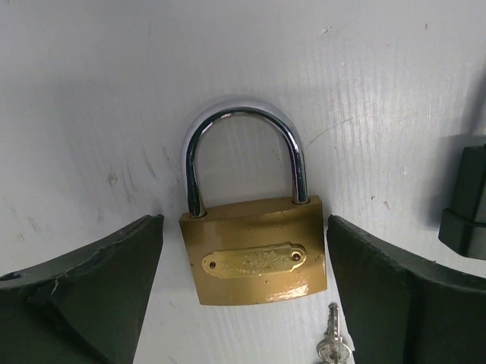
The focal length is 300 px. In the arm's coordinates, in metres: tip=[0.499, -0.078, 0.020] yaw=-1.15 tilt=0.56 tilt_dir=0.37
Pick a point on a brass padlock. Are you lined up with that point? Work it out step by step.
Brass padlock: at (255, 252)
Where the gripper would land: (243, 221)
Gap right in the image ≈ 0.005 m
Gap up in the image ≈ -0.009 m
Image right, in the arm's axes = (cos(yaw), sin(yaw)) = (cos(-1.15), sin(-1.15)) = (0.408, -0.913)
Image up, in the arm's axes = (-sin(yaw), cos(yaw)) = (0.913, 0.408)
Move = gap right × image right + gap up × image up = 0.005 × (0.408, -0.913) + (-0.009) × (0.913, 0.408) = (-0.006, -0.008) m
Goal = tip + move = (0.499, -0.078) + (-0.006, -0.008) = (0.493, -0.086) m
Length of the move = √((-0.006)² + (-0.008)²) = 0.010 m
Lined up (within 0.02 m)? 0.010 < 0.02, so yes
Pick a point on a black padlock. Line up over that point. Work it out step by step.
Black padlock: at (463, 224)
Where the gripper would land: (243, 221)
Gap right in the image ≈ 0.095 m
Gap up in the image ≈ 0.008 m
Image right, in the arm's axes = (cos(yaw), sin(yaw)) = (cos(-1.15), sin(-1.15)) = (0.408, -0.913)
Image up, in the arm's axes = (-sin(yaw), cos(yaw)) = (0.913, 0.408)
Move = gap right × image right + gap up × image up = 0.095 × (0.408, -0.913) + 0.008 × (0.913, 0.408) = (0.046, -0.083) m
Goal = tip + move = (0.499, -0.078) + (0.046, -0.083) = (0.545, -0.161) m
Length of the move = √(0.046² + (-0.083)²) = 0.095 m
Lined up before the move (within 0.02 m)? 0.095 ≥ 0.02, so no
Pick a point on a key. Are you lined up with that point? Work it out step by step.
Key: at (332, 350)
Where the gripper would land: (243, 221)
Gap right in the image ≈ 0.055 m
Gap up in the image ≈ -0.089 m
Image right, in the arm's axes = (cos(yaw), sin(yaw)) = (cos(-1.15), sin(-1.15)) = (0.408, -0.913)
Image up, in the arm's axes = (-sin(yaw), cos(yaw)) = (0.913, 0.408)
Move = gap right × image right + gap up × image up = 0.055 × (0.408, -0.913) + (-0.089) × (0.913, 0.408) = (-0.059, -0.087) m
Goal = tip + move = (0.499, -0.078) + (-0.059, -0.087) = (0.440, -0.165) m
Length of the move = √((-0.059)² + (-0.087)²) = 0.105 m
Lined up (within 0.02 m)? 0.105 ≥ 0.02, so no
